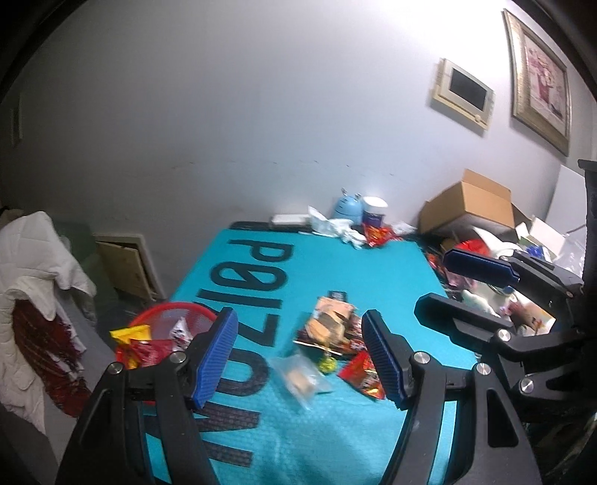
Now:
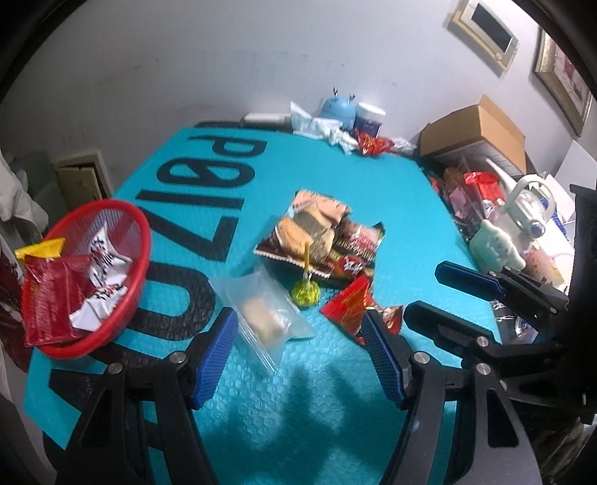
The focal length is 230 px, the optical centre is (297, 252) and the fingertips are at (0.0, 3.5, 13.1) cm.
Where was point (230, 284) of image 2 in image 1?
[279, 361]
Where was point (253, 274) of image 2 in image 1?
[294, 356]
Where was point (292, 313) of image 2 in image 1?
[319, 377]
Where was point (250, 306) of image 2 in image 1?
[293, 374]
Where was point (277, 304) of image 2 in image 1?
[309, 372]
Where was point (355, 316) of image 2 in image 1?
[359, 376]
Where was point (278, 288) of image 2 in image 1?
[310, 363]
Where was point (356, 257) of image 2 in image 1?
[359, 339]
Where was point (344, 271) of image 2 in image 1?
[352, 349]
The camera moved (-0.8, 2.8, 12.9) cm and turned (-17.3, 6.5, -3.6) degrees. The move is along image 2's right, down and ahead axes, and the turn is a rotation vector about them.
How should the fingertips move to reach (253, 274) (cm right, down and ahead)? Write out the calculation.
In image 1: (294, 356)
Lens distortion: small
Corrected for the turn = (294, 356) rotated by (17.3, -6.5, 3.6) degrees = (265, 280)
Disparity in x = 265 - 253 = 12 px
Pixels from centre = 265 - 297 = -32 px
Depth = (focal length × move right - pixels from centre × move ahead) / disparity = (230 × (-0.8) - (-32) × 12.9) / 12 = (-184 - (-412.8)) / 12 = 228.8 / 12 = 19.1 cm
Right of the camera = (x - centre x) × depth / focal length = (253 - 297) × 19.1 / 230 = -3.7 cm
Down from the camera = (y - centre y) × depth / focal length = (274 - 252) × 19.1 / 230 = 1.8 cm
Offset = (right, down, depth) - fingertips = (-3.7, 1.8, 19.1) - (0.0, 3.5, 13.1) = (-3.7, -1.7, 6.0) cm
Between the fingers? no
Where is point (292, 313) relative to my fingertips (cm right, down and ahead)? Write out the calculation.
In image 1: (319, 377)
Lens distortion: too large to triangulate
Depth ≈ 19.5 cm
Right of the camera = (x - centre x) × depth / focal length = (292 - 297) × 19.5 / 230 = -0.4 cm
Down from the camera = (y - centre y) × depth / focal length = (313 - 252) × 19.5 / 230 = 5.2 cm
Offset = (right, down, depth) - fingertips = (-0.4, 5.2, 19.5) - (0.0, 3.5, 13.1) = (-0.4, 1.7, 6.4) cm
Between the fingers? no
